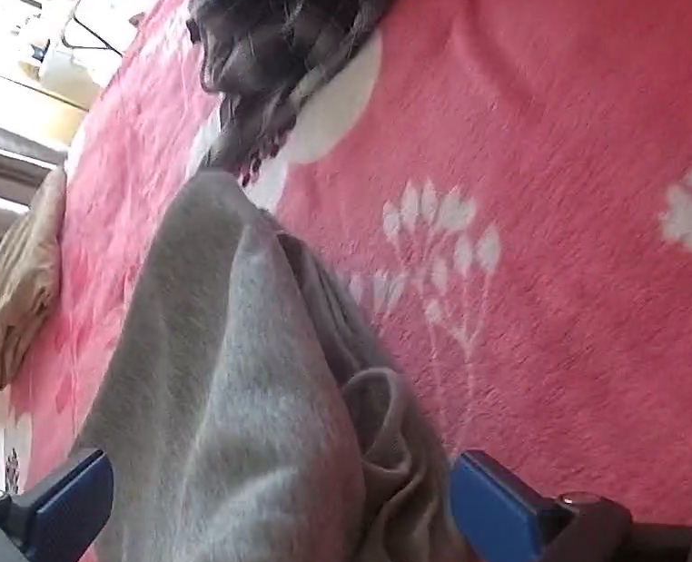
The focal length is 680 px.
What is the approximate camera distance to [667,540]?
0.091 m

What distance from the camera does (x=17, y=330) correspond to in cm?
74.1

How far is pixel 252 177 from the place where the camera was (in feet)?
1.433

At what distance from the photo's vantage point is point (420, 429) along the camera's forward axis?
24.5 centimetres

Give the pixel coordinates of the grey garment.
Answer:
(241, 400)

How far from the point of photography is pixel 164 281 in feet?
1.036

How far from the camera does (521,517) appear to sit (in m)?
0.105

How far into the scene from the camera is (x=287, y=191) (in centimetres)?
40.0

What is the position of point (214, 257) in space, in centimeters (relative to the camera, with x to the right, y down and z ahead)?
(-5.9, -1.1, 30.2)

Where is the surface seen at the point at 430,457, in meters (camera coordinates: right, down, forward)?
(0.031, 0.062, 0.235)

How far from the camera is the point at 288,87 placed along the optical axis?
1.379 feet
